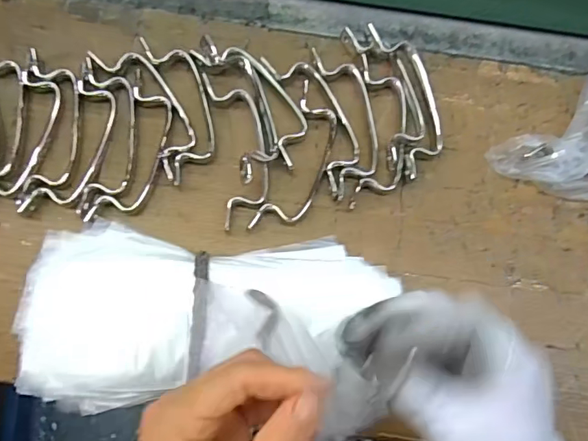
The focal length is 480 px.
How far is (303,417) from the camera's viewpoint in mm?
221

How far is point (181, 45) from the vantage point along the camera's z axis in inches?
16.10

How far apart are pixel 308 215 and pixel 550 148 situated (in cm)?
19.7

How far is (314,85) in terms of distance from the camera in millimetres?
399

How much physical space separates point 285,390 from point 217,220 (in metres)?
0.180

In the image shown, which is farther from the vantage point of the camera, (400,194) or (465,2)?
(465,2)

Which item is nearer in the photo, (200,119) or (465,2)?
(200,119)

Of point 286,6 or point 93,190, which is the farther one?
point 286,6

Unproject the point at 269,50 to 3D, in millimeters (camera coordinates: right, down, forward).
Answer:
(-21, -146, 415)

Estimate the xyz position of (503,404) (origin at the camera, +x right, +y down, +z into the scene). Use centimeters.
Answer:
(9.5, 8.3, 21.9)

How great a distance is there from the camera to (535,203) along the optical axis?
0.388 m

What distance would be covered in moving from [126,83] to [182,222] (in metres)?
0.124

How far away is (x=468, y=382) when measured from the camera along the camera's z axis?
0.733 feet

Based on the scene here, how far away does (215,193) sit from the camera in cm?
38.6

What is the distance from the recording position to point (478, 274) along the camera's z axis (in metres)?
0.372

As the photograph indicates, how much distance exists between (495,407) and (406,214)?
0.611 ft

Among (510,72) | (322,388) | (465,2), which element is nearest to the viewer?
(322,388)

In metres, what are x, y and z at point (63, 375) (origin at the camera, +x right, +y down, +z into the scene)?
(-0.154, 0.104, 0.323)

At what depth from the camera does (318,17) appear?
418mm

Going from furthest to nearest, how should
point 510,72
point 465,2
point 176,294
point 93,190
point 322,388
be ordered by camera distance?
1. point 465,2
2. point 510,72
3. point 93,190
4. point 176,294
5. point 322,388

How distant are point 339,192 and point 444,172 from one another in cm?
9.2

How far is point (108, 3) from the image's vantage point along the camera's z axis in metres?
0.418

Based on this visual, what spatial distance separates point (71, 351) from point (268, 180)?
18.7 cm
